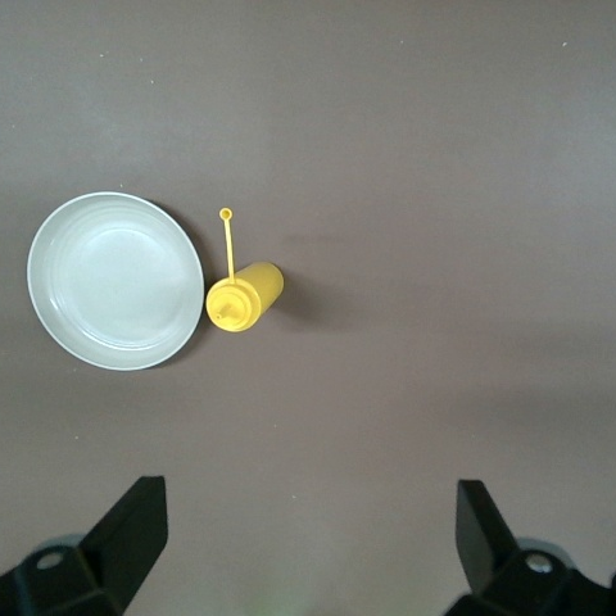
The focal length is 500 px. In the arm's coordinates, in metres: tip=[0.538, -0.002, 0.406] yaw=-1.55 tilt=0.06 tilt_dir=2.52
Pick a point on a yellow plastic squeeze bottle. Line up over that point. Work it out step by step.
Yellow plastic squeeze bottle: at (238, 300)
Going straight down, the gripper lands at: (348, 303)
Offset right in the picture ≈ -0.087 m
Offset up in the picture ≈ 0.026 m
Picture right, in the arm's axes = (cos(yaw), sin(yaw)) = (cos(-1.55), sin(-1.55)) = (0.021, -1.000)
Picture up, in the arm's axes = (-sin(yaw), cos(yaw)) = (1.000, 0.021)
Move = offset right × picture right + offset up × picture up = -0.087 × (0.021, -1.000) + 0.026 × (1.000, 0.021) = (0.024, 0.088) m
Goal = tip + move = (0.538, -0.002) + (0.024, 0.088) = (0.562, 0.086) m
Length of the move = √(0.024² + 0.088²) = 0.091 m
Lined up already (within 0.02 m)? 0.091 ≥ 0.02, so no
